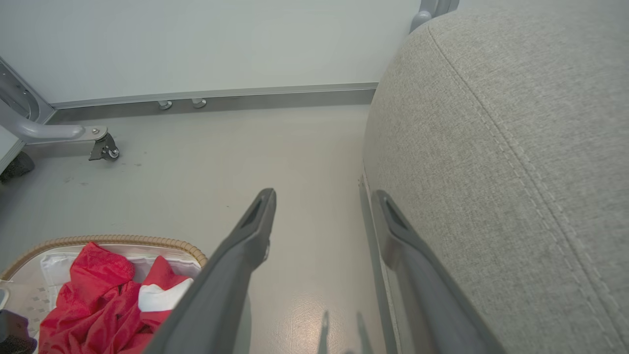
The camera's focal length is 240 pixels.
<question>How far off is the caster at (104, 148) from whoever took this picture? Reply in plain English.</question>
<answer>The caster at (104, 148) sits 54.6 centimetres from the camera.</answer>
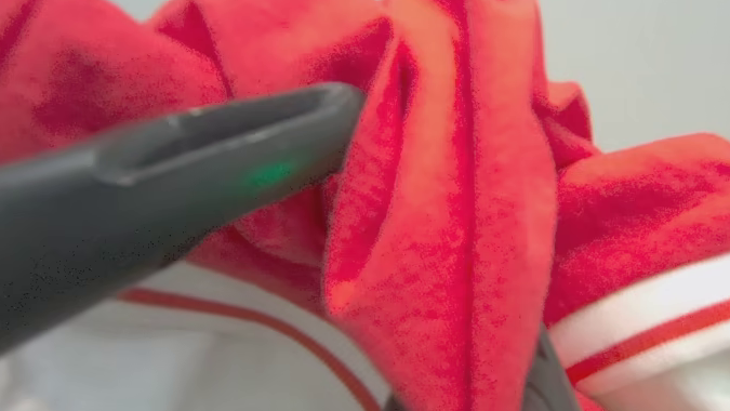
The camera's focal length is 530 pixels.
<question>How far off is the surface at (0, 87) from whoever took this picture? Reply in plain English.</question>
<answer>The surface at (0, 87) sits 9.3 centimetres from the camera.</answer>
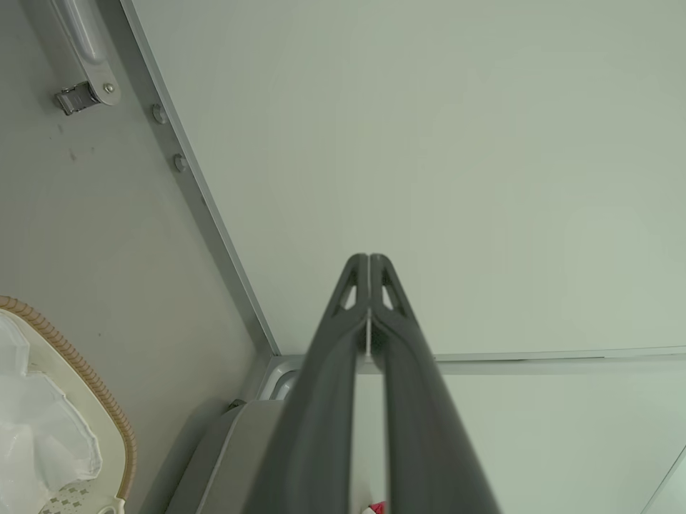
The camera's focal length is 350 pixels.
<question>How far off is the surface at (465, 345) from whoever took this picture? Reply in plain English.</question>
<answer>The surface at (465, 345) sits 83.5 centimetres from the camera.</answer>
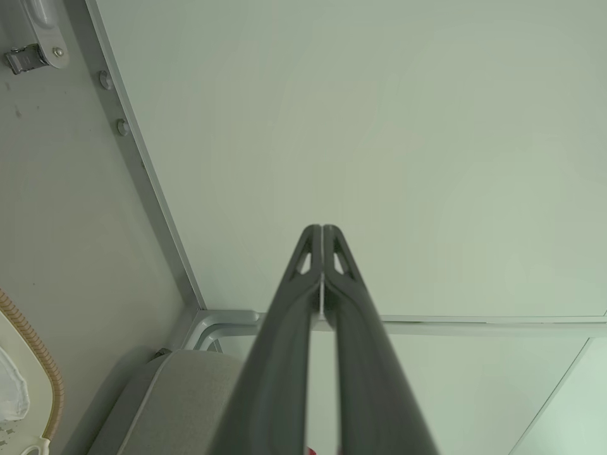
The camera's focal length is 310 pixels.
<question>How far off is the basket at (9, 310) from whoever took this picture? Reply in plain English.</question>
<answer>The basket at (9, 310) sits 32.7 centimetres from the camera.</answer>
